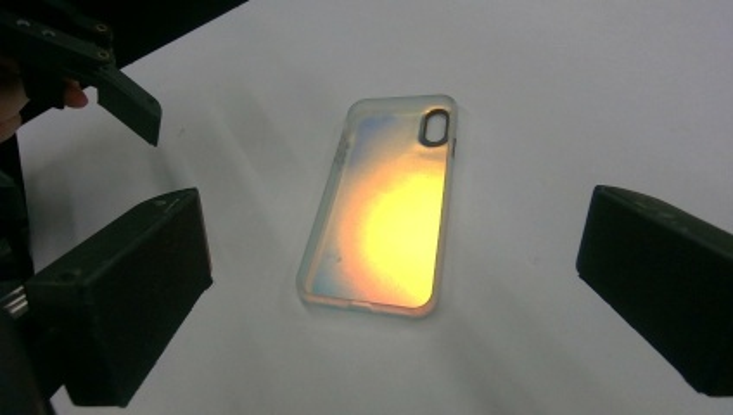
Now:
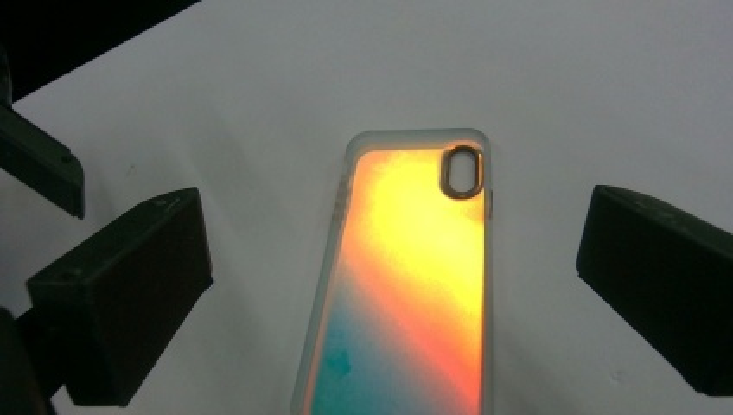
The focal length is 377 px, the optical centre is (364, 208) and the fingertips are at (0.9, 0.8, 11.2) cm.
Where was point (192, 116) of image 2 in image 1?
[229, 92]
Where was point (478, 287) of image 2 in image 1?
[438, 210]
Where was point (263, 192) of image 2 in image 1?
[282, 146]
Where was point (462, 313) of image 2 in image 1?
[425, 230]
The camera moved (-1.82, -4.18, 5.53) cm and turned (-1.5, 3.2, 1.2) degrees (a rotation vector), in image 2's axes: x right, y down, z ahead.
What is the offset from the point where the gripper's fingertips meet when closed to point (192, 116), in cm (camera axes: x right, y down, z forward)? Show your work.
Match in image 1: (229, 92)
Lens distortion: small
With the camera's turn undone = (229, 92) rotated by (1.5, -3.2, -1.2) degrees = (201, 82)
Shift in y = 82 - 116 = -34 px
Pixels from centre = 82 - 208 = -126 px
Depth = (focal length * move down - pixels from centre * move ahead) / shift = (377 * (-4.18) - (-126) * 5.53) / (-34) = (-1575.86 - (-696.78)) / (-34) = -879.08 / (-34) = 25.9 cm
Right of the camera = (x - centre x) * depth / focal length = (192 - 364) * 25.9 / 377 = -11.8 cm
Down from the camera = (y - centre y) * depth / focal length = (116 - 208) * 25.9 / 377 = -6.3 cm
From the fingertips = (right, down, depth) - fingertips = (-11.8, -6.3, 25.9) - (0.9, 0.8, 11.2) = (-12.7, -7.1, 14.7) cm
Would closing now pinch that exact spot? no
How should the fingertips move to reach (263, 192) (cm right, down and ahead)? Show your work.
Match in image 1: (282, 146)
Lens distortion: small
With the camera's turn undone = (282, 146) rotated by (1.5, -3.2, -1.2) degrees = (258, 137)
Shift in y = 137 - 192 = -55 px
Pixels from centre = 137 - 208 = -71 px
Depth = (focal length * move down - pixels from centre * move ahead) / shift = (377 * (-4.18) - (-71) * 5.53) / (-55) = (-1575.86 - (-392.63)) / (-55) = -1183.23 / (-55) = 21.5 cm
Right of the camera = (x - centre x) * depth / focal length = (263 - 364) * 21.5 / 377 = -5.8 cm
Down from the camera = (y - centre y) * depth / focal length = (192 - 208) * 21.5 / 377 = -0.9 cm
From the fingertips = (right, down, depth) - fingertips = (-5.8, -0.9, 21.5) - (0.9, 0.8, 11.2) = (-6.7, -1.7, 10.3) cm
Would closing now pinch that exact spot? no
